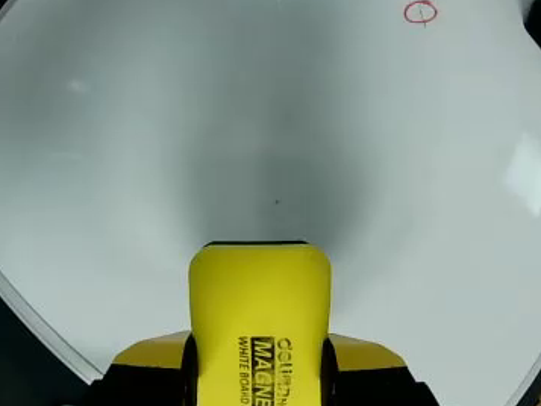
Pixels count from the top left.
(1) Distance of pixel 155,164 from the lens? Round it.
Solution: Roughly 0.17 m
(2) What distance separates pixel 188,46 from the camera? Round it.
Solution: Roughly 0.18 m
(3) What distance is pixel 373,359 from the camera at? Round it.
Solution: Roughly 0.08 m
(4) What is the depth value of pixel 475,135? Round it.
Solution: Roughly 0.18 m
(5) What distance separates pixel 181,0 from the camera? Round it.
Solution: Roughly 0.18 m
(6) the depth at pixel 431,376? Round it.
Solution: Roughly 0.18 m
